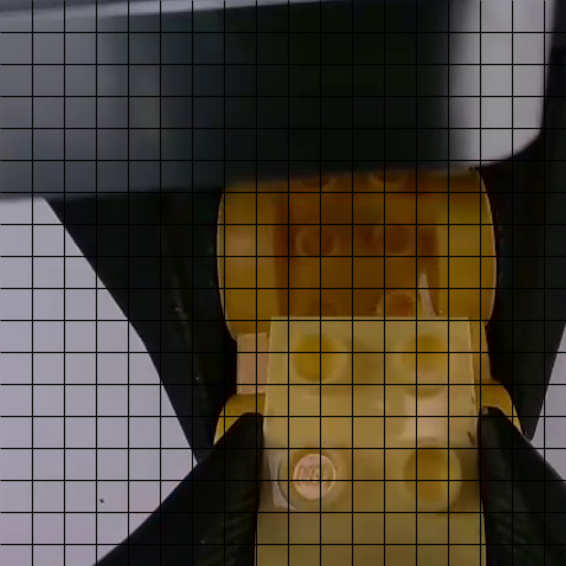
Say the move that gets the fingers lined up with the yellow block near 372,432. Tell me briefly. Go 0 millimeters right and 8 millimeters up.
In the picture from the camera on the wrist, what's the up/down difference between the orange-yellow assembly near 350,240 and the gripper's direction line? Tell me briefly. That's 24 millimeters up, gripper frame.
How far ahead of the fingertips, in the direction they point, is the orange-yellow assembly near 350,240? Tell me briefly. Something like 25 millimeters.
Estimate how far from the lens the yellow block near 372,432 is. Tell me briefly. Depth: 87 millimeters.
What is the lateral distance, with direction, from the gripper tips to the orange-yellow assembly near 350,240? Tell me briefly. Roughly 3 millimeters left.
